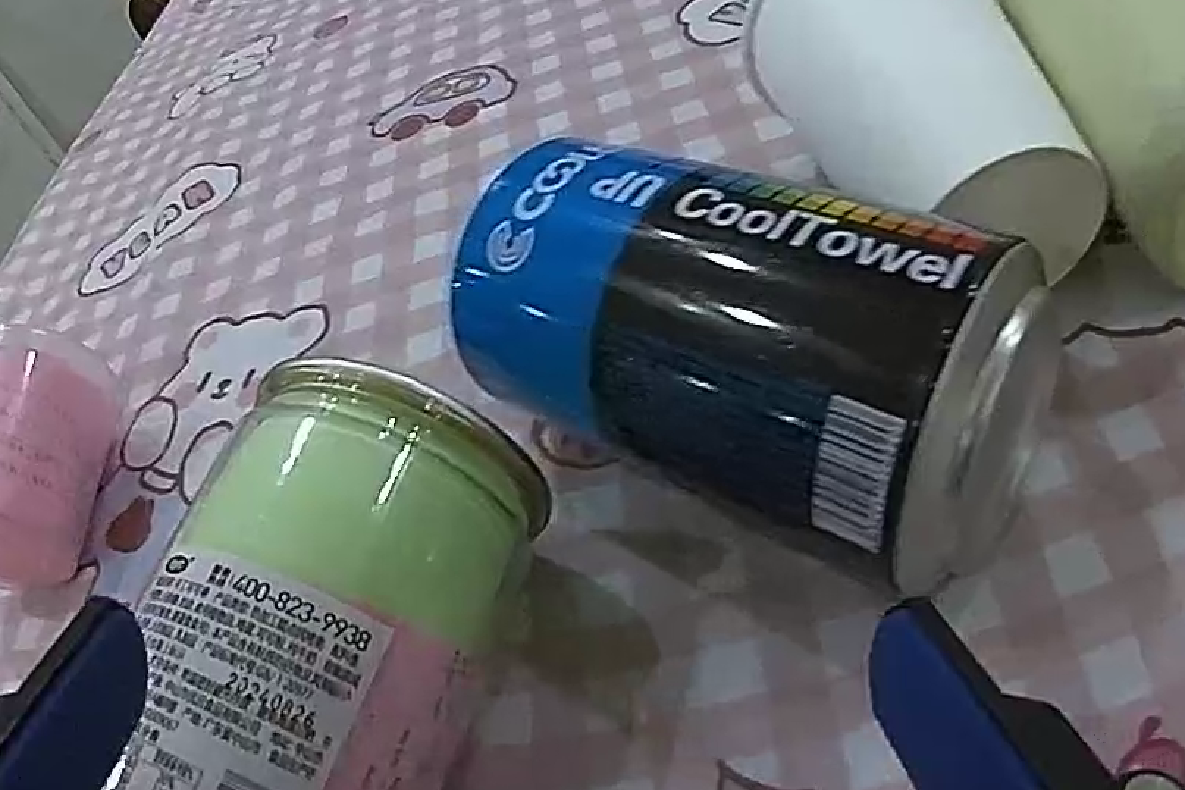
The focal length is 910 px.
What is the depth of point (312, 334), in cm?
29.9
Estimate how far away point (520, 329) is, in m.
0.18
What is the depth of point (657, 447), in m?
0.16
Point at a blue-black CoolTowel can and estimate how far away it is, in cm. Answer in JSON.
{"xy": [745, 360], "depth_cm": 14.1}
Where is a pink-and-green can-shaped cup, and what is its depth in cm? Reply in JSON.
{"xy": [290, 720], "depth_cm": 12.9}
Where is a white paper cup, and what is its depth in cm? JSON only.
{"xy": [928, 103], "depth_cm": 16.8}
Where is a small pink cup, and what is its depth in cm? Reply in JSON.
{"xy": [18, 455], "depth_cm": 24.6}
